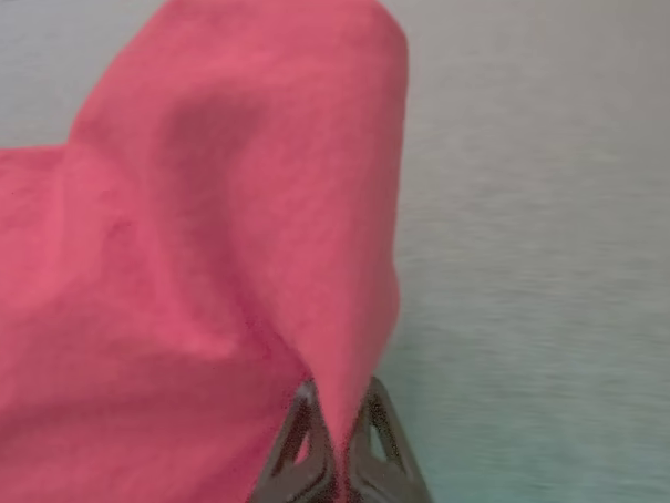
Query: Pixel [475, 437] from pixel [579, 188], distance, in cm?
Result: 10.2 cm
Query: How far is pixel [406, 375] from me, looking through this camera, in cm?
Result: 15.3 cm
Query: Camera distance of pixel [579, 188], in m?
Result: 0.195 m
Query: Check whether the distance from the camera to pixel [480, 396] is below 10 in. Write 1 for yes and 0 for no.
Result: 1
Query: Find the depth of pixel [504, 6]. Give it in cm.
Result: 30.1 cm
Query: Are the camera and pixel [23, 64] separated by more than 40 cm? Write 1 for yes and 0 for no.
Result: 0
